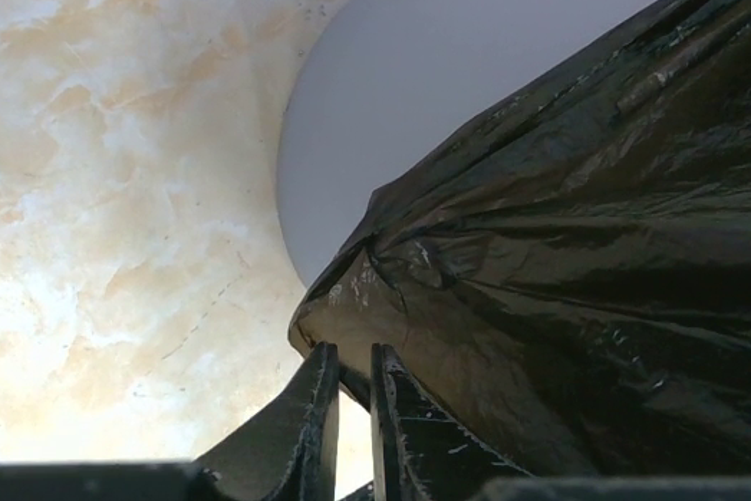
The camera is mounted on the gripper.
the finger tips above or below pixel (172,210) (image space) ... below
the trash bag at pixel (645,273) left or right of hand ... right
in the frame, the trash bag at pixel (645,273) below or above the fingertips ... above
